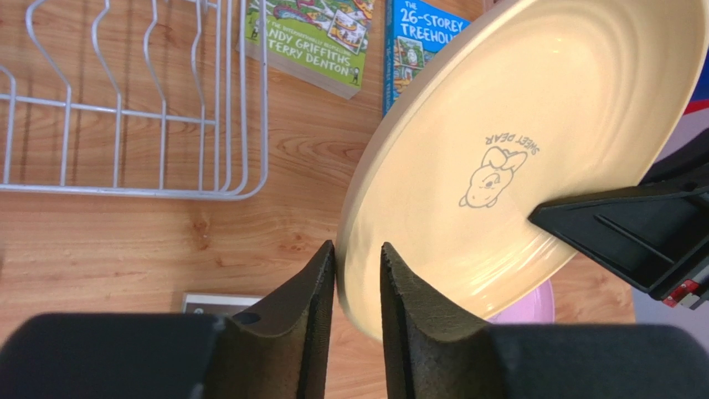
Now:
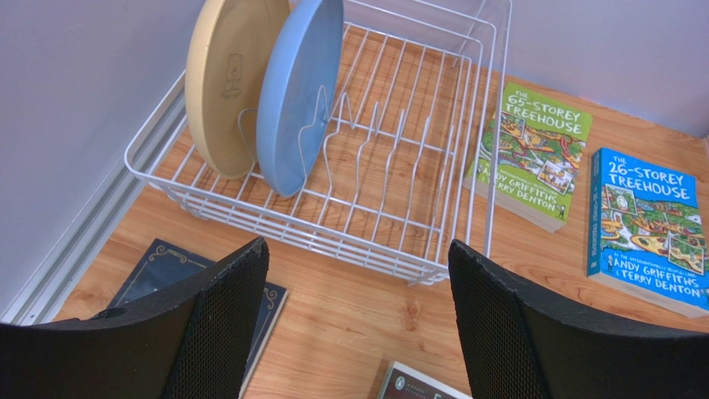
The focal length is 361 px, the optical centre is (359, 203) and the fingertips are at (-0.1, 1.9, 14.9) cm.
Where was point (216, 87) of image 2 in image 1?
out of view
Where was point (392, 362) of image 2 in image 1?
[185, 295]
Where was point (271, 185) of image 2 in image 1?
out of view
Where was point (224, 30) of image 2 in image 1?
out of view
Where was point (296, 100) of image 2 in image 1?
out of view
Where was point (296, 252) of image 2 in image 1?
out of view
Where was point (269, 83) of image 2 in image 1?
out of view
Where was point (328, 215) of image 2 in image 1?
[34, 124]
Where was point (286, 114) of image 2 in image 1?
out of view
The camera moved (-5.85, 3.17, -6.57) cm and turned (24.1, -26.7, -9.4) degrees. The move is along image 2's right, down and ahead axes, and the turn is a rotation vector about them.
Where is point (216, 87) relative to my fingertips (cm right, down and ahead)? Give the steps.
In image 1: out of view, so can't triangulate
Depth ≈ 32.0 cm
Right of the camera ≈ -12.8 cm
Down from the camera ≈ -10.4 cm
From the fingertips = (right, down, depth) − fingertips = (-12.8, -10.4, 32.0) − (-0.1, 1.9, 14.9) = (-12.7, -12.3, 17.1) cm
Between the fingers? no
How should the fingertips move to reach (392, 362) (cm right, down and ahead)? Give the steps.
In image 1: (185, 295)
Lens distortion: small
Corrected for the turn = (185, 295) rotated by (-24.1, 26.7, 9.4) degrees = (326, 444)
Disparity in y = 444 − 362 = 82 px
Pixels from centre = 444 − 203 = 241 px
Depth = (focal length × move down − pixels from centre × move ahead) / disparity = (361 × 3.17 − 241 × (-6.57)) / 82 = (1144.37 − (-1583.37)) / 82 = 2727.74 / 82 = 33.3 cm
Right of the camera ≈ 3.1 cm
Down from the camera ≈ 14.8 cm
From the fingertips = (right, down, depth) − fingertips = (3.1, 14.8, 33.3) − (-0.1, 1.9, 14.9) = (3.2, 12.9, 18.4) cm
Between the fingers? no
